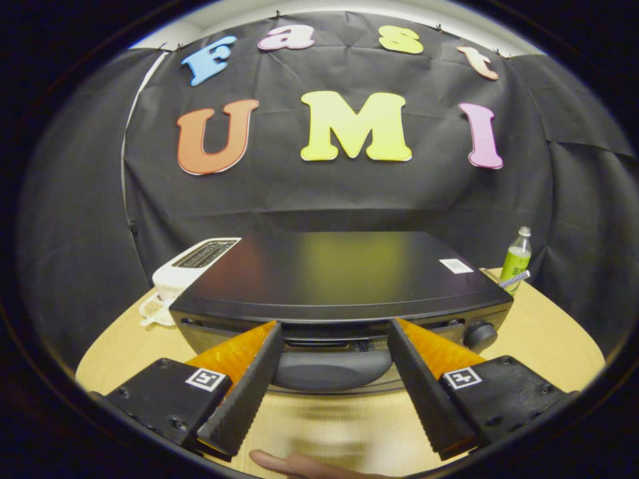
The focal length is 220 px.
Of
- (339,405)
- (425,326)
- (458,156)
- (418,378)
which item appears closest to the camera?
(418,378)

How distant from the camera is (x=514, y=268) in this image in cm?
31.7

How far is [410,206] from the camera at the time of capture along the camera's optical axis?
2.039 feet

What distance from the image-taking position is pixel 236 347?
0.103m

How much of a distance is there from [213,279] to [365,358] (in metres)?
0.168

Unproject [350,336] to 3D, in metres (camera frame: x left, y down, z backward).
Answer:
(-0.021, 0.079, -0.139)

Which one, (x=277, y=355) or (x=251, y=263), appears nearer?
(x=277, y=355)

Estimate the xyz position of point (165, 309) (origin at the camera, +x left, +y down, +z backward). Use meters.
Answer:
(0.348, 0.171, -0.371)

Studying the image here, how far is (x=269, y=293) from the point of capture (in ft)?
0.583

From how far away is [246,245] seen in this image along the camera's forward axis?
29.7 centimetres

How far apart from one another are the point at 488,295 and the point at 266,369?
0.628 ft

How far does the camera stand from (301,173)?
2.066ft

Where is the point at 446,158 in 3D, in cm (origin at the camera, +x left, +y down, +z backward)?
(-41.2, -31.6, -58.3)

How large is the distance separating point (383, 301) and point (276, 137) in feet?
2.140

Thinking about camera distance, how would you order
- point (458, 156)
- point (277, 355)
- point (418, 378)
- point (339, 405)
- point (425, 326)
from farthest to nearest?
point (458, 156) → point (339, 405) → point (425, 326) → point (277, 355) → point (418, 378)

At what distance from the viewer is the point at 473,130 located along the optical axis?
20.99 inches

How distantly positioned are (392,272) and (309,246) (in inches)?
4.72

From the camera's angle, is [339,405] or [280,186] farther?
[280,186]

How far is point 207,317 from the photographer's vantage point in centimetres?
14.6

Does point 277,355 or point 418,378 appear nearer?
point 418,378

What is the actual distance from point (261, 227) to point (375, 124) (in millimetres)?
526

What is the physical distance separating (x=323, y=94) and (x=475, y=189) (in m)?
0.644

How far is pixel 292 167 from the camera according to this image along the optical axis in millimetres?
628
